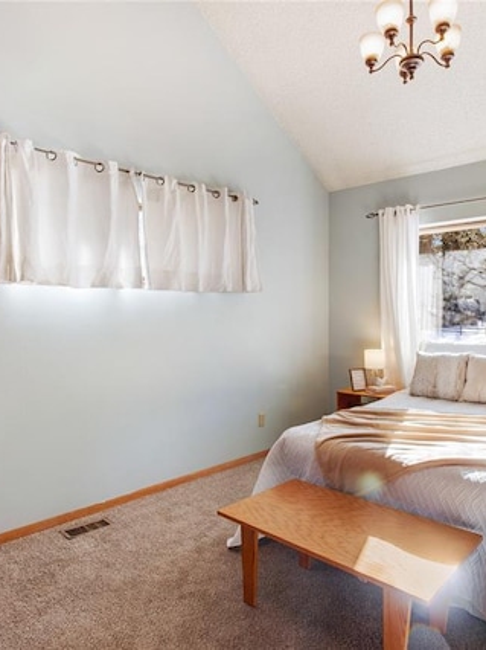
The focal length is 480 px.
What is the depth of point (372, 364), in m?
4.148
